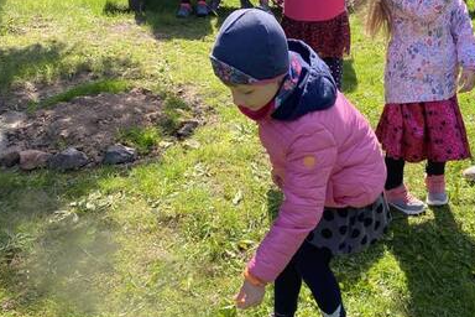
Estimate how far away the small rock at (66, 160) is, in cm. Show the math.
Opposite edges: (49, 164), (88, 158)
Real span ~ 25.7 cm
Span in pixels = sqrt((88 - 49)**2 + (164 - 158)**2) = 39 px
Focal length ~ 660 px
Distance from the camera = focal length * real span / span in pixels = 660 * 25.7 / 39 = 434.9 cm
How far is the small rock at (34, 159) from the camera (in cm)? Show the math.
Opposite edges: (18, 157), (49, 157)
Real span ~ 20.1 cm
Span in pixels = 49 - 18 = 31 px
Distance from the camera = focal length * real span / span in pixels = 660 * 20.1 / 31 = 427.9 cm
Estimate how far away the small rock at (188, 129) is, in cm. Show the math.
Opposite edges: (194, 120), (179, 138)
Real span ~ 16.7 cm
Span in pixels = sqrt((194 - 179)**2 + (138 - 120)**2) = 23 px
Distance from the camera = focal length * real span / span in pixels = 660 * 16.7 / 23 = 479.2 cm
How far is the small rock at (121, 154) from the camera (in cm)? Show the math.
Opposite edges: (102, 155), (137, 153)
Real span ~ 23.0 cm
Span in pixels = sqrt((137 - 102)**2 + (155 - 153)**2) = 35 px
Distance from the camera = focal length * real span / span in pixels = 660 * 23.0 / 35 = 433.7 cm
